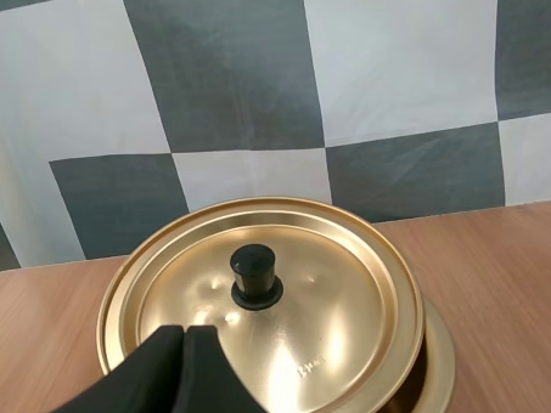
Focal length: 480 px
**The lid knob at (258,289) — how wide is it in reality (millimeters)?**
20 mm

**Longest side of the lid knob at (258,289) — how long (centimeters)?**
3.3 cm

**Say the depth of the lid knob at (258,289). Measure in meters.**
0.240 m

